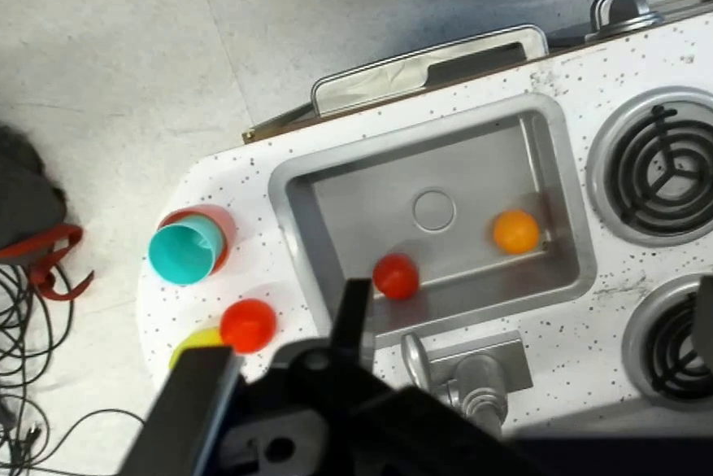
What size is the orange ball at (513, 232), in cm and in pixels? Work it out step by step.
Real size ≈ 4.5 cm
Edges: (491, 232), (541, 232)
Apparent size = 541 - 491 = 50 px
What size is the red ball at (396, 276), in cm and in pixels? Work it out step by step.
Real size ≈ 4.4 cm
Edges: (372, 276), (419, 276)
Apparent size = 419 - 372 = 47 px
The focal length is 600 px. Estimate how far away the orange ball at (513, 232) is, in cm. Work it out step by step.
Distance from the camera = focal length * real size / apparent size = 600 * 4.5 / 50 = 54.0 cm
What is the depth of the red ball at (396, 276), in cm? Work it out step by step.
Distance from the camera = focal length * real size / apparent size = 600 * 4.4 / 47 = 56.2 cm
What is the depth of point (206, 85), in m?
1.020
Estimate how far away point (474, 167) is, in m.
0.563
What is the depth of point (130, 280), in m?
1.122
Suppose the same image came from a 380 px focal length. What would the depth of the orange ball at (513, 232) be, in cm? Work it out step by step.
Distance from the camera = focal length * real size / apparent size = 380 * 4.5 / 50 = 34.2 cm
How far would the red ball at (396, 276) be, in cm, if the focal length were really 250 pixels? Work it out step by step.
Distance from the camera = focal length * real size / apparent size = 250 * 4.4 / 47 = 23.4 cm
